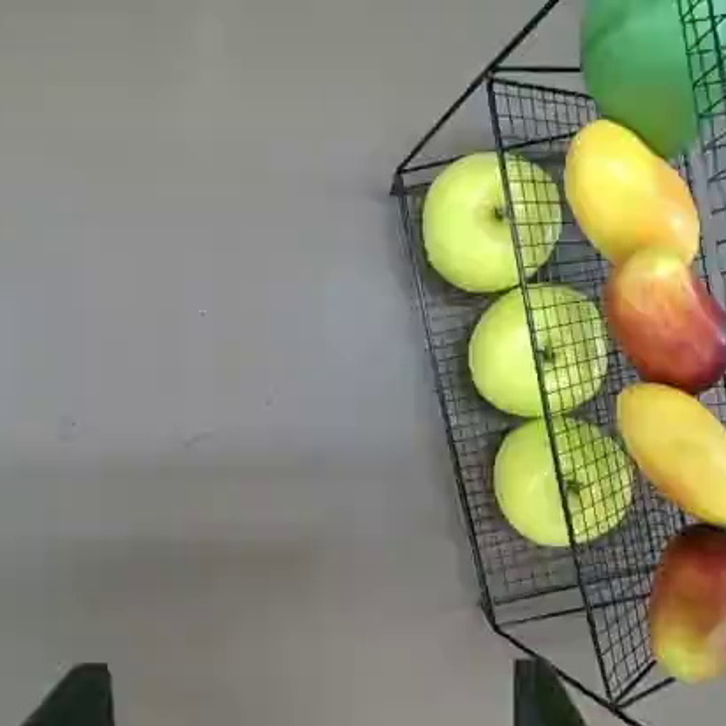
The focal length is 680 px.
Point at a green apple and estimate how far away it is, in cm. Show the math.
Location: (568, 321)
Edges: (469, 349), (607, 349)
Span in pixels = 607 - 469 = 138 px
Physical span ≈ 10.8 cm
Distance from the camera = focal length × physical span / span in pixels = 680 × 10.8 / 138 = 53.2 cm
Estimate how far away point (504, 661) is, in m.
0.649
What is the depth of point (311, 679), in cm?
64.9
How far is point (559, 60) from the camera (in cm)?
60.9
